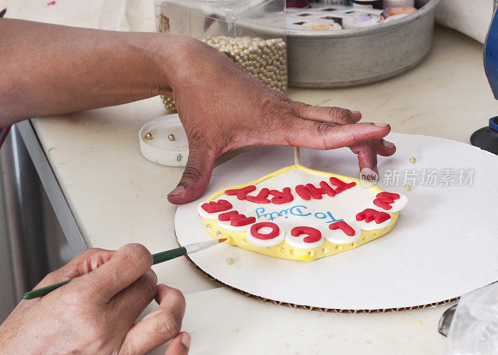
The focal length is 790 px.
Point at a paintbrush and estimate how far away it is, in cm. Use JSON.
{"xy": [155, 258], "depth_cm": 52.7}
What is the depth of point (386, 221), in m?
0.564
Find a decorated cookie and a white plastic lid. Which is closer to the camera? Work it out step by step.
Decorated cookie: at (300, 214), depth ≈ 58.4 cm
White plastic lid: at (163, 143), depth ≈ 73.1 cm
Compare the depths: 58.4 < 73.1
Answer: decorated cookie
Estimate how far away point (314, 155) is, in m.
0.690
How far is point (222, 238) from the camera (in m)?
0.576
